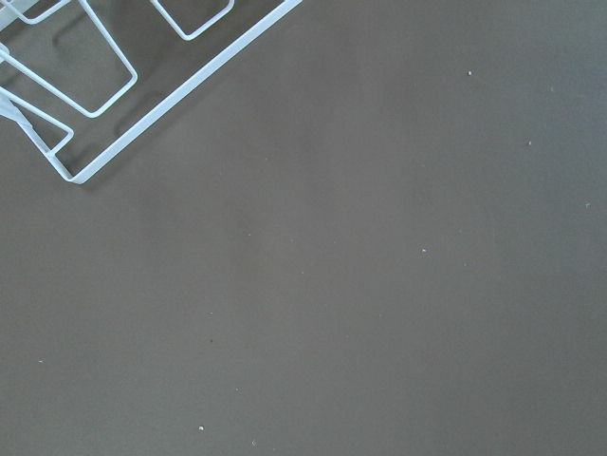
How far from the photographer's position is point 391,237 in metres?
0.32

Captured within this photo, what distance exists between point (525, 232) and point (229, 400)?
243 millimetres

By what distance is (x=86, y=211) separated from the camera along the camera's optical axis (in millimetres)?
321

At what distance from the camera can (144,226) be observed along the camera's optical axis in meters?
0.32

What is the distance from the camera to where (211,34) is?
1.060 ft

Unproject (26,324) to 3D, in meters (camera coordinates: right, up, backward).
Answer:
(-0.202, -0.068, -0.319)

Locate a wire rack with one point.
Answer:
(104, 85)

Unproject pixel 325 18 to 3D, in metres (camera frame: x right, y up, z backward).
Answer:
(0.016, 0.155, -0.323)

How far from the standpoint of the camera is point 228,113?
322 mm

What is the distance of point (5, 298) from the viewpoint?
0.32 m

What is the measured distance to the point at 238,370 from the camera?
31.5cm

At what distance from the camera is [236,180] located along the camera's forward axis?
32.0cm

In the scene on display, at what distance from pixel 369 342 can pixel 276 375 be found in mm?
70

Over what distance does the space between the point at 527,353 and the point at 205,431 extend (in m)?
0.23

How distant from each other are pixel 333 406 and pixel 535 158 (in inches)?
8.99
